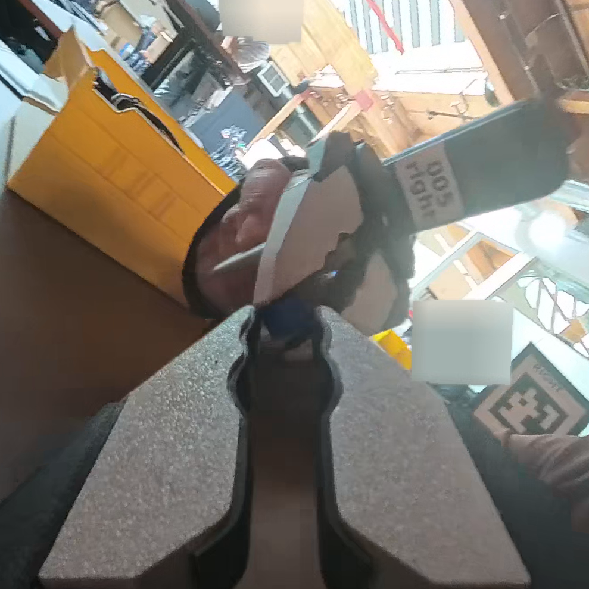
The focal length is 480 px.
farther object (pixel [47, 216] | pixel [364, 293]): pixel [47, 216]
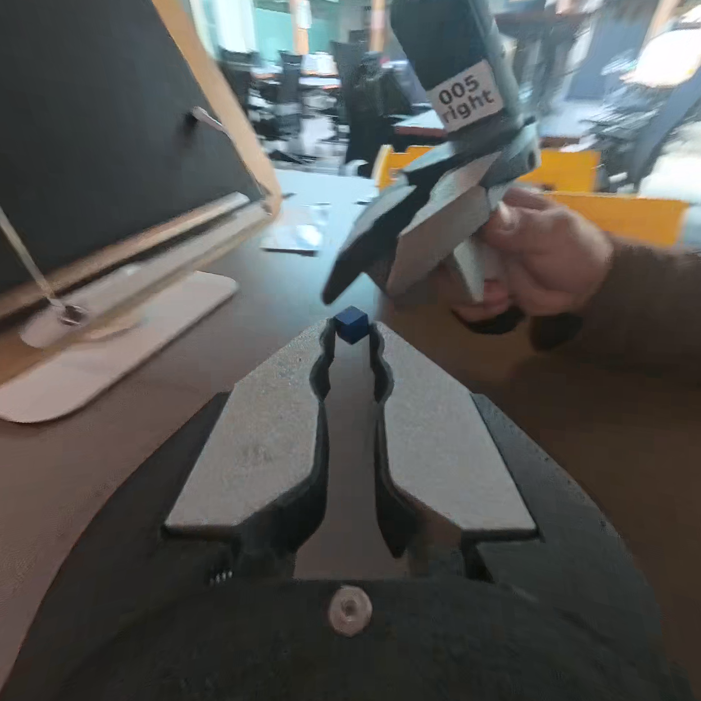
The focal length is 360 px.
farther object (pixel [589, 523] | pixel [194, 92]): pixel [194, 92]
